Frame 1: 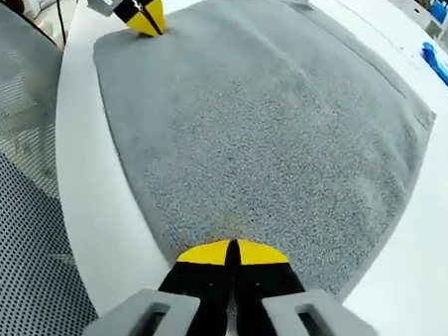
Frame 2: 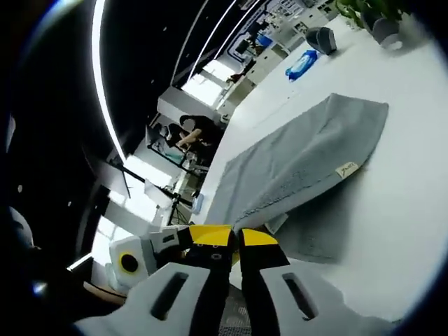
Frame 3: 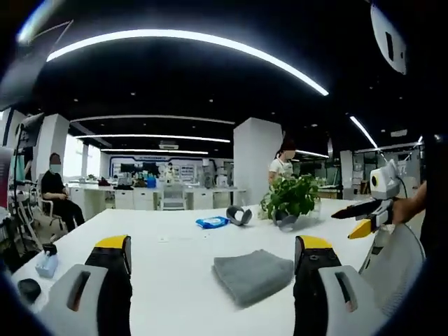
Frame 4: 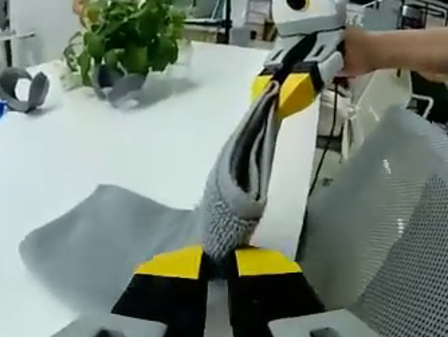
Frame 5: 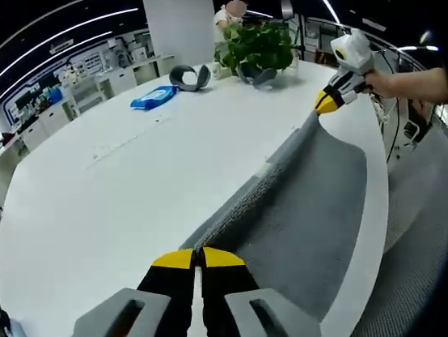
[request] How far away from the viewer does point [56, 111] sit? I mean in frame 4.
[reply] 62.4 centimeters
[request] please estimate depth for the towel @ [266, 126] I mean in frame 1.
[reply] 15.9 centimeters
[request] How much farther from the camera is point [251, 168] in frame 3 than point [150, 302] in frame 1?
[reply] 353.1 centimeters
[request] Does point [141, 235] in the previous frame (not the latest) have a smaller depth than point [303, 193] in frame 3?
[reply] yes
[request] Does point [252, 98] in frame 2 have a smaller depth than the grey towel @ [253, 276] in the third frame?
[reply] no
